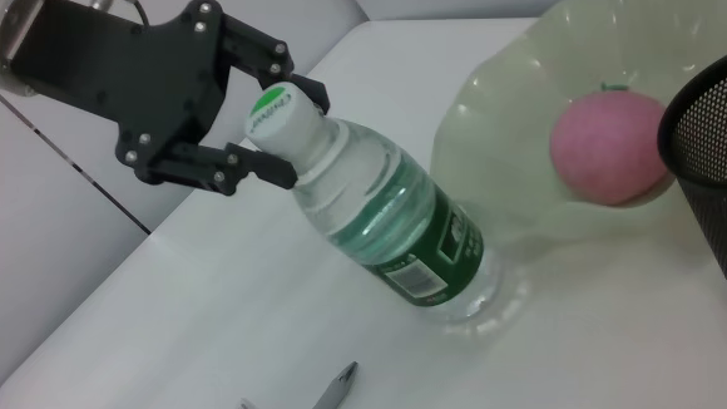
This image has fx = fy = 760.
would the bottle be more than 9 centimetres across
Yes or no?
no
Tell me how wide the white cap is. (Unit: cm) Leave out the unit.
3.1
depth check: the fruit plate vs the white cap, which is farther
fruit plate
